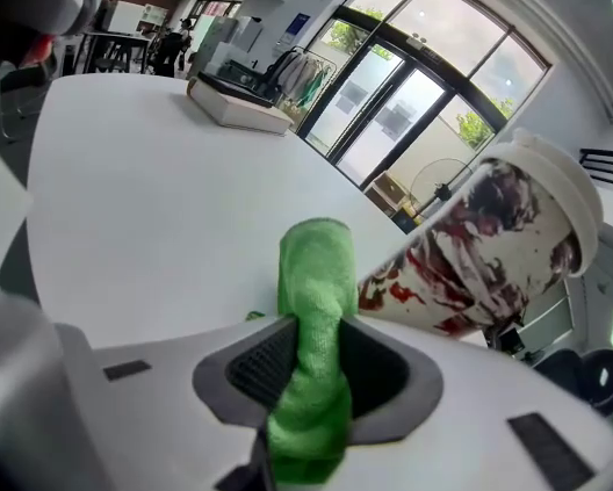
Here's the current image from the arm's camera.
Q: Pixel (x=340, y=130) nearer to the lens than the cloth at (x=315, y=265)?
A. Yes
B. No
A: B
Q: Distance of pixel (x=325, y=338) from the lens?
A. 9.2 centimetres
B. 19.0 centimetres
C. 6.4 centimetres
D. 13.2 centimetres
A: A
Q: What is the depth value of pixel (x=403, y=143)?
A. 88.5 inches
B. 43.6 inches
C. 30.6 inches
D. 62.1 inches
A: A
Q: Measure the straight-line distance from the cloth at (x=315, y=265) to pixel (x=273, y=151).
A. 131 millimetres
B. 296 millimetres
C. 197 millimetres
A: B
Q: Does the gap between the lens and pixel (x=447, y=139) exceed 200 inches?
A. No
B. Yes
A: A
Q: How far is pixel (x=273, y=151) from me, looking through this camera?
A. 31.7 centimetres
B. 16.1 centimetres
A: A
